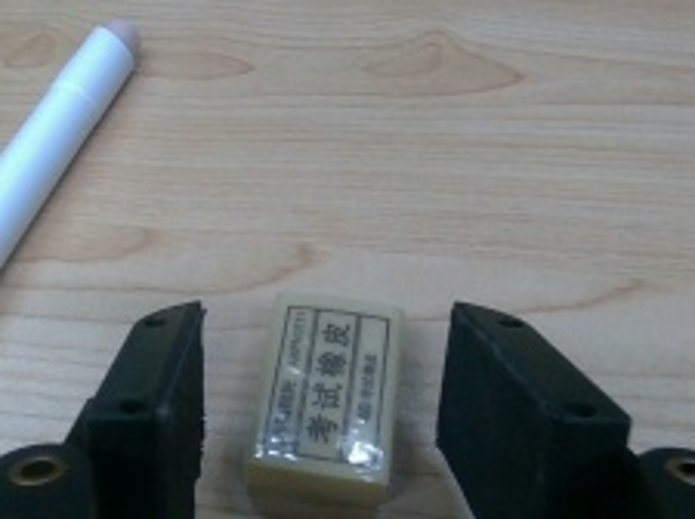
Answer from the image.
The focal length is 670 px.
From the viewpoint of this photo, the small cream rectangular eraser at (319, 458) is 4.0 inches away.
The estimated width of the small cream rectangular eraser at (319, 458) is 0.8 inches.
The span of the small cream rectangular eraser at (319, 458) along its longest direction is 1.4 inches.
